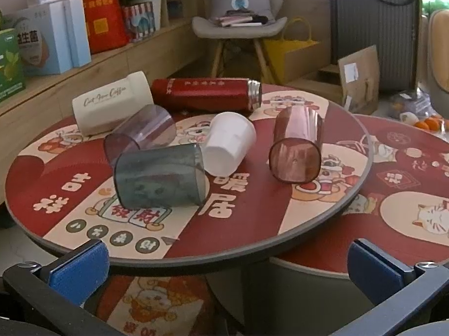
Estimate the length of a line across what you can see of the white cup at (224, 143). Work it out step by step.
Real span ≈ 5.3 cm
Endpoints: (208, 132), (244, 157)
Span in pixels = √((244 - 208)² + (157 - 132)²) = 44 px
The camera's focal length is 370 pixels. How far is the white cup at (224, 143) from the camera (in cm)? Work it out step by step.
Distance = focal length × real span / span in pixels = 370 × 5.3 / 44 = 44.6 cm
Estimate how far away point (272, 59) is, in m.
1.796
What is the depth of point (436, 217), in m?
0.434
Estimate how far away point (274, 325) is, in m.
0.438
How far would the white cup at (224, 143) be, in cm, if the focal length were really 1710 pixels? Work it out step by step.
Distance = focal length × real span / span in pixels = 1710 × 5.3 / 44 = 206.0 cm
